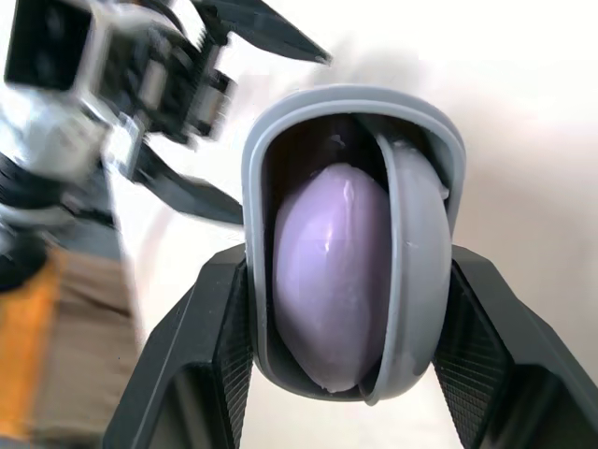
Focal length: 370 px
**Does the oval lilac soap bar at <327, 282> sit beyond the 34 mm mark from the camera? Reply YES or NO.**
YES.

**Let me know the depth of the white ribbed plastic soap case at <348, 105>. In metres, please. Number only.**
0.062

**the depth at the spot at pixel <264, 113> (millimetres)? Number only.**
65

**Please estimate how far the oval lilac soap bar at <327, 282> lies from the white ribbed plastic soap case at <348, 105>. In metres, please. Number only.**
0.030

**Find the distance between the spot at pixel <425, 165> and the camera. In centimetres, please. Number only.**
6.6

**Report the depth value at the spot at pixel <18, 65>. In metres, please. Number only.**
0.145

